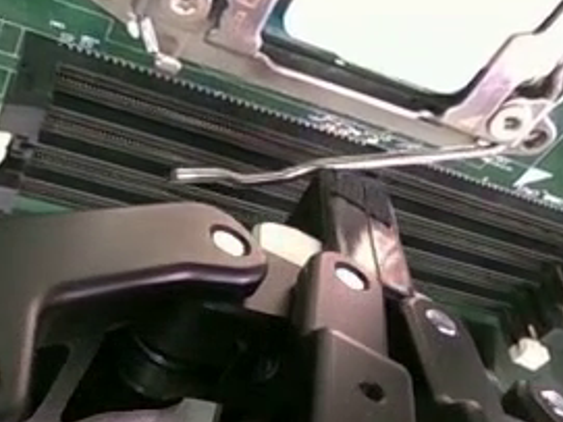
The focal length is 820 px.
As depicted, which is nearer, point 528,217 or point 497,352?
point 528,217

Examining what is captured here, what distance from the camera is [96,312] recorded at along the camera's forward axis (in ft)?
0.311

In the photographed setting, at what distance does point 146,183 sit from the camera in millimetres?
171

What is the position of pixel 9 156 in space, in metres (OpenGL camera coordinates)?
(-0.050, 0.010, -0.150)

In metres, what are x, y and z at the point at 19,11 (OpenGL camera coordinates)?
(-0.046, 0.035, -0.145)

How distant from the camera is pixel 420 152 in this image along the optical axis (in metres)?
0.176

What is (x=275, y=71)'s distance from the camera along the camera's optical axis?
0.506 ft

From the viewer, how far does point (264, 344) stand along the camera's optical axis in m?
0.113

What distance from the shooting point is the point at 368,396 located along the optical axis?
0.310 feet

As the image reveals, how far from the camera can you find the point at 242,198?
17.9 centimetres

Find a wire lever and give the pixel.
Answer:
(287, 173)

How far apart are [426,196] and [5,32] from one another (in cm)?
9.2

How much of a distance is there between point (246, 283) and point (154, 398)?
0.020m

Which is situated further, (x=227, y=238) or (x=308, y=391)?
(x=227, y=238)

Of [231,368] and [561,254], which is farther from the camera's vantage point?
[561,254]

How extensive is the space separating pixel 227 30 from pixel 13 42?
4.0 centimetres

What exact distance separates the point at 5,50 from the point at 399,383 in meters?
0.097

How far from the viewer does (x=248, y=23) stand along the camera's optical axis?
140mm
